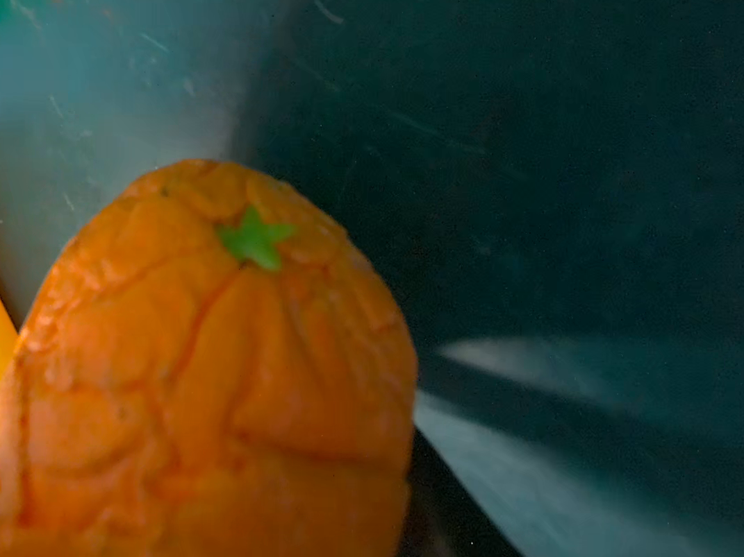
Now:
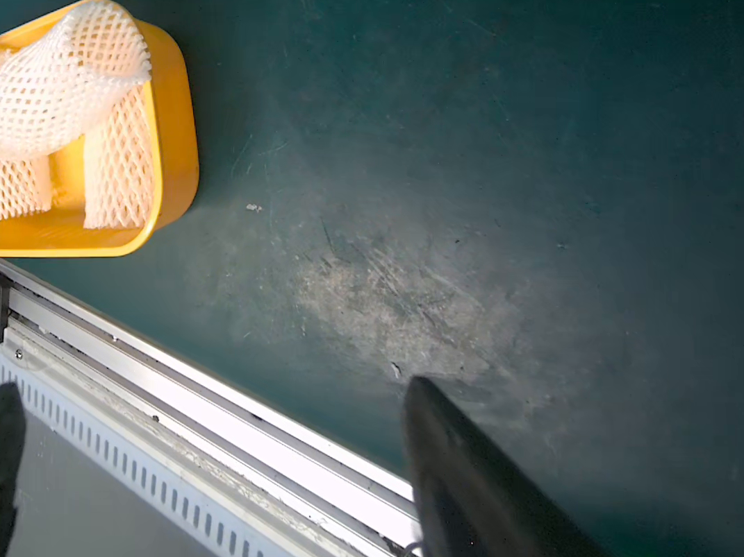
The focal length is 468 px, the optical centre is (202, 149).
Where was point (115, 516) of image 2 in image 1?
out of view
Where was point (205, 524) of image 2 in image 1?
out of view
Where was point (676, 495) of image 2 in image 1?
out of view
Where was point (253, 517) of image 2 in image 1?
out of view
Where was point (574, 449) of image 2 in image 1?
out of view
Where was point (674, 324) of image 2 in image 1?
out of view
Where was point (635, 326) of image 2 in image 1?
out of view
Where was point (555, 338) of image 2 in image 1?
out of view
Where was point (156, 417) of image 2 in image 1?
out of view
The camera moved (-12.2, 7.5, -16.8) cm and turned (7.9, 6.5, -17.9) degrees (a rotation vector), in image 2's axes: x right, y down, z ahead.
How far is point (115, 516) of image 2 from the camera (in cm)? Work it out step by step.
Match in image 1: out of view, so can't triangulate
Depth by eye ~ 42.4 cm
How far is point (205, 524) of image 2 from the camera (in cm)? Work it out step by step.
Match in image 1: out of view, so can't triangulate
Depth by eye ~ 36.8 cm
